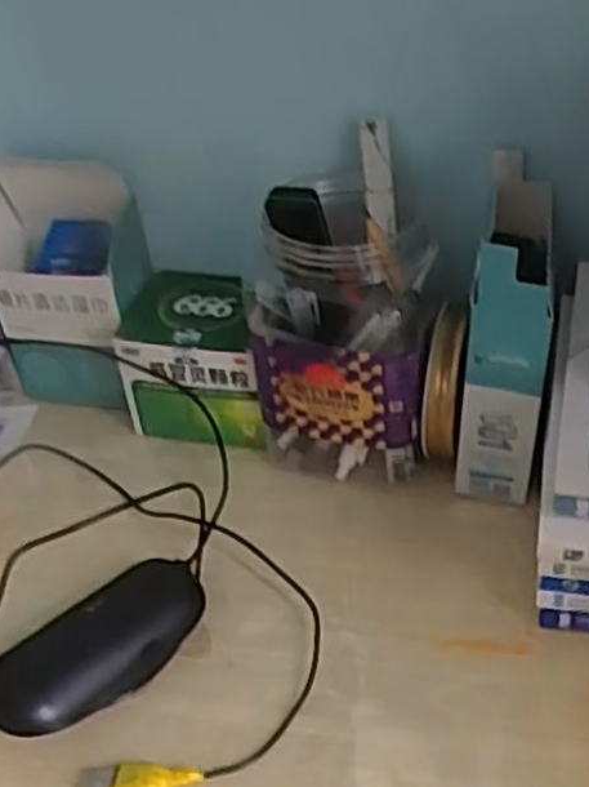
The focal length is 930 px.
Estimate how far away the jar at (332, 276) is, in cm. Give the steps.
Edge pixels: (372, 118), (337, 480)
True size ≈ 20.1 cm
Apparent size = √((372 − 337)² + (480 − 118)²) = 364 px
Distance from the camera = focal length × true size / apparent size = 930 × 20.1 / 364 = 51.4 cm
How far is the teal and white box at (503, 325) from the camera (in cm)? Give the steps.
Edge pixels: (519, 148), (488, 500)
True size ≈ 19.7 cm
Apparent size = √((519 − 488)² + (500 − 148)²) = 353 px
Distance from the camera = focal length × true size / apparent size = 930 × 19.7 / 353 = 51.9 cm
